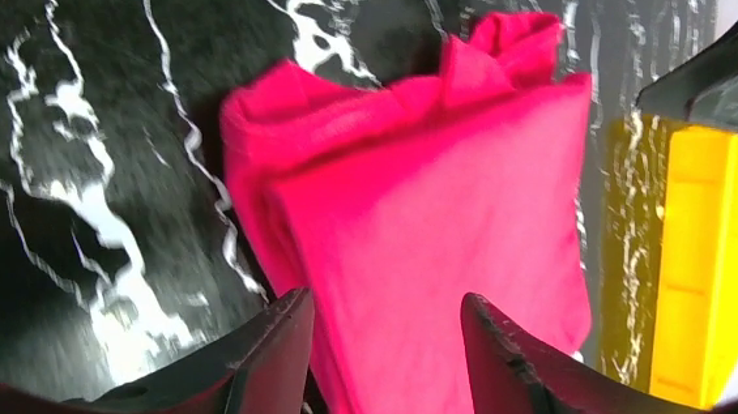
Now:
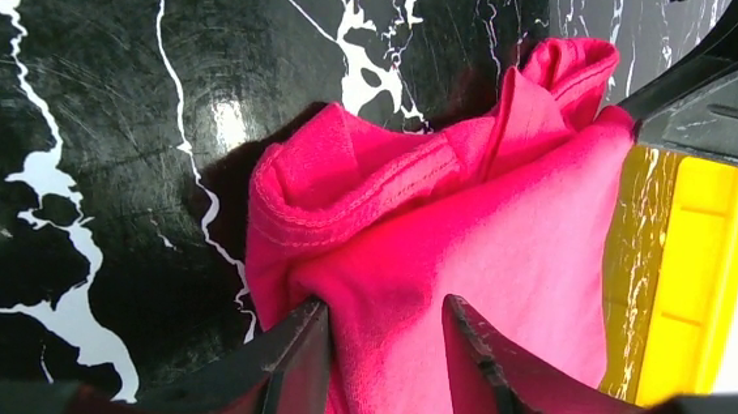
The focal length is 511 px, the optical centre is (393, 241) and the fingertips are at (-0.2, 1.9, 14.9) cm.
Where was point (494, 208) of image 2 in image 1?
[443, 150]
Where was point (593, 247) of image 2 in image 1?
[562, 201]
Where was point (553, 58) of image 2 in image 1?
[496, 29]
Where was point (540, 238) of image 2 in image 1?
[494, 180]
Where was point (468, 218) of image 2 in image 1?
[419, 157]
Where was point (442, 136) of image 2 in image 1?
[387, 89]
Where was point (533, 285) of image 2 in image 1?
[486, 219]
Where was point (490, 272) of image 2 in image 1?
[443, 204]
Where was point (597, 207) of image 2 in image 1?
[558, 162]
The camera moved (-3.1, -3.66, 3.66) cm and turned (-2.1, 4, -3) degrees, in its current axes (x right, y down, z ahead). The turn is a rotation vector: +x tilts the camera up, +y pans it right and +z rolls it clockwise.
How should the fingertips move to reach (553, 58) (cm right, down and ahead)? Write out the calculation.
In image 1: (496, 29)
Lens distortion: small
Corrected for the turn = (496, 29) rotated by (2.1, -4, 3) degrees = (472, 14)
Parallax in x = 472 − 553 = -81 px
Pixels from centre = 472 − 393 = 79 px
Depth = (focal length × move right − pixels from centre × move ahead) ÷ parallax = (511 × (-3.1) − 79 × 3.66) ÷ (-81) = (-1584.1 − 289.14) ÷ (-81) = -1873.24 ÷ (-81) = 23.1 cm
Right of the camera = (x − centre x) × depth ÷ focal length = (553 − 393) × 23.1 ÷ 511 = 7.2 cm
Down from the camera = (y − centre y) × depth ÷ focal length = (58 − 241) × 23.1 ÷ 511 = -8.3 cm
Offset = (right, down, depth) − fingertips = (7.2, -8.3, 23.1) − (-0.2, 1.9, 14.9) = (7.4, -10.2, 8.2) cm
If I closed now, would that point be between the fingertips? no
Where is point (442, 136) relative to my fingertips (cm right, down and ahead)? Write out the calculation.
In image 1: (387, 89)
Lens distortion: small
Corrected for the turn = (387, 89) rotated by (2.1, -4, 3) degrees = (360, 67)
Parallax in x = 360 − 442 = -82 px
Pixels from centre = 360 − 393 = -33 px
Depth = (focal length × move right − pixels from centre × move ahead) ÷ parallax = (511 × (-3.1) − (-33) × 3.66) ÷ (-82) = (-1584.1 − (-120.78)) ÷ (-82) = -1463.32 ÷ (-82) = 17.8 cm
Right of the camera = (x − centre x) × depth ÷ focal length = (442 − 393) × 17.8 ÷ 511 = 1.7 cm
Down from the camera = (y − centre y) × depth ÷ focal length = (136 − 241) × 17.8 ÷ 511 = -3.7 cm
Offset = (right, down, depth) − fingertips = (1.7, -3.7, 17.8) − (-0.2, 1.9, 14.9) = (1.9, -5.6, 2.9) cm
If I closed now, would that point be between the fingertips? no
